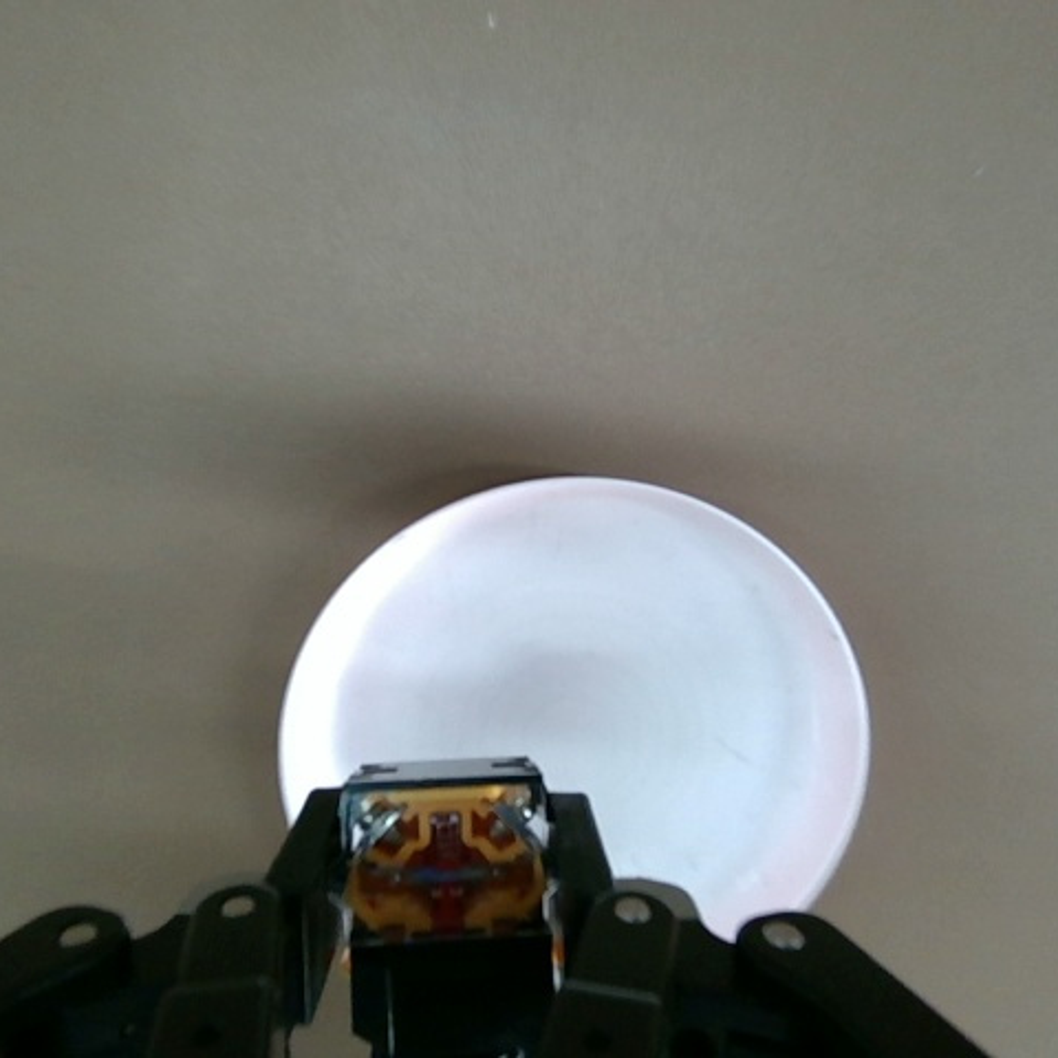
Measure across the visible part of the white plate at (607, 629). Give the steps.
Actual span ~ 18.0 cm
Opposite edges: (327, 606), (867, 762)
Span in pixels = sqrt((867 - 327)**2 + (762 - 606)**2) = 562 px
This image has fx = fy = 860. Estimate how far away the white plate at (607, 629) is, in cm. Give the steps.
Depth = focal length * actual span / span in pixels = 860 * 18.0 / 562 = 27.5 cm
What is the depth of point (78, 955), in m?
0.104
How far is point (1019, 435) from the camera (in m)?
0.267
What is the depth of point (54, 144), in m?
0.245
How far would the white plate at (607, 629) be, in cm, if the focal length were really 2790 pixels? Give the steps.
Depth = focal length * actual span / span in pixels = 2790 * 18.0 / 562 = 89.4 cm
